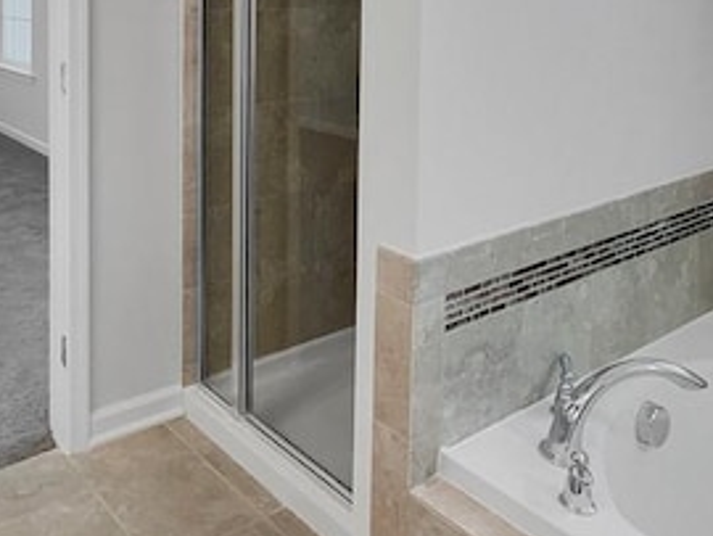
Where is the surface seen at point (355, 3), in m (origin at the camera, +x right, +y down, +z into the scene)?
(-0.01, -0.73, 2.39)

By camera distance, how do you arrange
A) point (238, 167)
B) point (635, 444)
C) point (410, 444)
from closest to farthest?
point (410, 444)
point (635, 444)
point (238, 167)

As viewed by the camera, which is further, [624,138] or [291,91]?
[291,91]

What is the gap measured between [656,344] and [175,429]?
4.40 feet

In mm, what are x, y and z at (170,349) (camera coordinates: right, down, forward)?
(-580, 251, 2681)

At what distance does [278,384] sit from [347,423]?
0.30m

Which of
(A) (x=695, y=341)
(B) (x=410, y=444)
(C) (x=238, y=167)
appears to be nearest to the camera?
(B) (x=410, y=444)

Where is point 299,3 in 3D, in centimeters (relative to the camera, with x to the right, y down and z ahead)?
(-17, -78, 250)

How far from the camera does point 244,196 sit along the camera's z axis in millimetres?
2639

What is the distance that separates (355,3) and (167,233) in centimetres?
87

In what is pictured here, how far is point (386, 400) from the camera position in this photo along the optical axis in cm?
161

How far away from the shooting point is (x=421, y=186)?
1.50 m

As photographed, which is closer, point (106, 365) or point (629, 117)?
point (629, 117)

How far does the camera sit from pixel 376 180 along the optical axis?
1565 millimetres

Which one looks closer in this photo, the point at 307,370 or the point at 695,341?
the point at 695,341

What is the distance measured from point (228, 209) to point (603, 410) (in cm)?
126

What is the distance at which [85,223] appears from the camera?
2347mm

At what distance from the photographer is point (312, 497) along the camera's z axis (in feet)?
7.52

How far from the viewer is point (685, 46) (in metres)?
2.12

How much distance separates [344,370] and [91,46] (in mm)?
1212

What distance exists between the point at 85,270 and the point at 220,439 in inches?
25.1

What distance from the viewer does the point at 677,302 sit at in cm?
225

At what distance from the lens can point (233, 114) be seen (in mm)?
2564
